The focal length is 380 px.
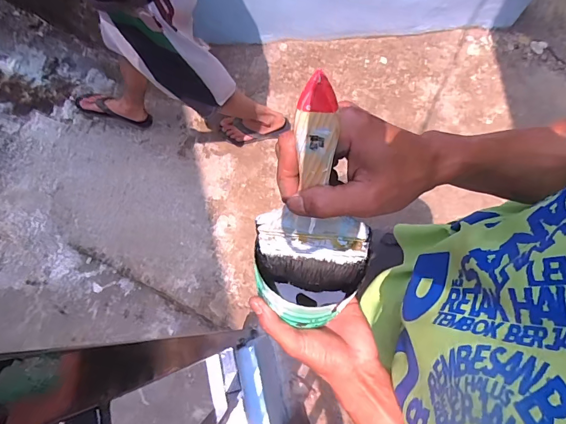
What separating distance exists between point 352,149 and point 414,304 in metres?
0.206

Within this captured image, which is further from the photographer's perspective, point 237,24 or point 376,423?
point 237,24

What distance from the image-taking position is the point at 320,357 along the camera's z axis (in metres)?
0.368

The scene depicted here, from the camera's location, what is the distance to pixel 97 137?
66.40 inches

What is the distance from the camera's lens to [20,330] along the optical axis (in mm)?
1514

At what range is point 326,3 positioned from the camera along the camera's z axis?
148.2 centimetres

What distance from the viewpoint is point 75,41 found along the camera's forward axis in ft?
6.291

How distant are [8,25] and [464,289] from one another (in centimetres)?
242.3

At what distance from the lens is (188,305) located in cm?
139.0

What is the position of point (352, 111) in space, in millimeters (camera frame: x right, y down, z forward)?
(46, -66, 253)

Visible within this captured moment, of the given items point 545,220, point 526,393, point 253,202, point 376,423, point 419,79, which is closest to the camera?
point 526,393

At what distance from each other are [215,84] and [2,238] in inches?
49.58

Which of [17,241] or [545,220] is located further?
[17,241]

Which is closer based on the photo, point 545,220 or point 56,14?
point 545,220

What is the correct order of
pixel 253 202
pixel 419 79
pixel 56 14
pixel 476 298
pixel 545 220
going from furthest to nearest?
pixel 56 14 → pixel 419 79 → pixel 253 202 → pixel 476 298 → pixel 545 220

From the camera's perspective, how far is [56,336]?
5.011 ft

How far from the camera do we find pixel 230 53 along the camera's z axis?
1622mm

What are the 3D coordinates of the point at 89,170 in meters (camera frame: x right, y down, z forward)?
(-0.831, -0.177, 1.646)

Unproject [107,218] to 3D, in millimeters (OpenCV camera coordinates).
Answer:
(-705, 27, 1539)

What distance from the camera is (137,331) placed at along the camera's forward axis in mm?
1491

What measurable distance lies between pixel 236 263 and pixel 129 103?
0.766 meters

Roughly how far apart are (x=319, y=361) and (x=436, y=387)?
109 mm

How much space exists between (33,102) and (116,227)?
851 mm
